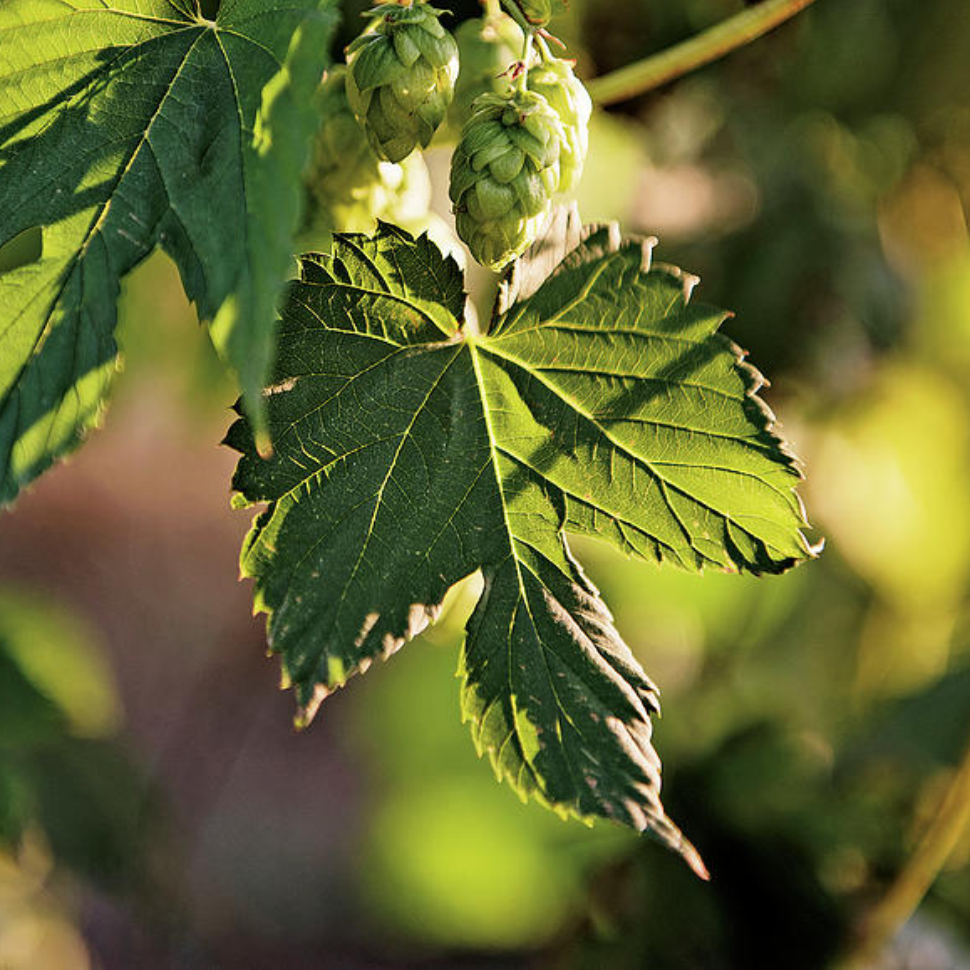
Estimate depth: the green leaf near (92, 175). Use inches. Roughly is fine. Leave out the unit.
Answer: 12
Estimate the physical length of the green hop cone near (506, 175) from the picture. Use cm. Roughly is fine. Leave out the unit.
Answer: 3
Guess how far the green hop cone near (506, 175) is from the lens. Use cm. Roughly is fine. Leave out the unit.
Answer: 30
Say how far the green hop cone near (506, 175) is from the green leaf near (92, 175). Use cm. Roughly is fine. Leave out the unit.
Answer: 6
